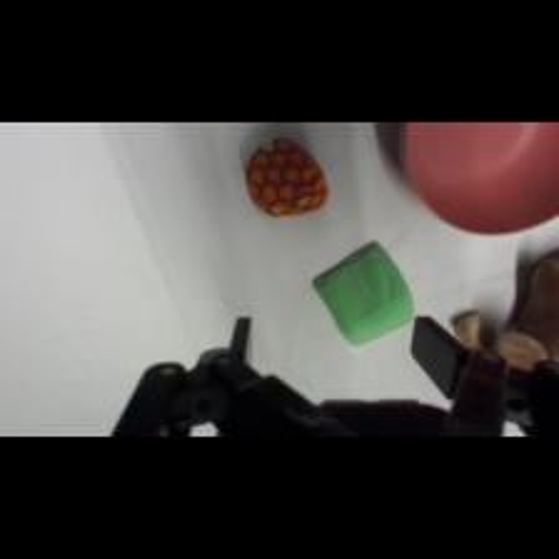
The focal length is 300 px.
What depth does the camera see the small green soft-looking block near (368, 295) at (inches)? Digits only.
11.9
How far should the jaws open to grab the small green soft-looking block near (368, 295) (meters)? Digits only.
0.076
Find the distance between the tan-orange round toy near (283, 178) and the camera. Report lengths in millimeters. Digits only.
244
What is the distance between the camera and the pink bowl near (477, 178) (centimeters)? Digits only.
28.5
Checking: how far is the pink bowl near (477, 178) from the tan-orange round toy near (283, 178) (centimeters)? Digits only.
19.0
